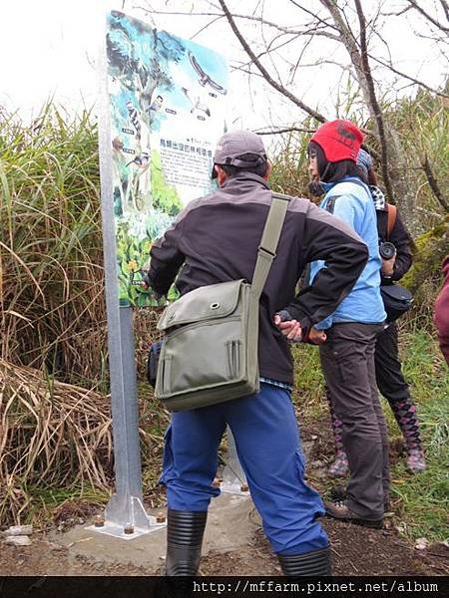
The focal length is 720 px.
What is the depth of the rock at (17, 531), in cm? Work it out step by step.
Endpoints: (4, 531), (32, 531)
True size ≈ 13.9 cm
Size in the image = 32 - 4 = 28 px
Depth = focal length × true size / size in the image = 720 × 13.9 / 28 = 357.4 cm
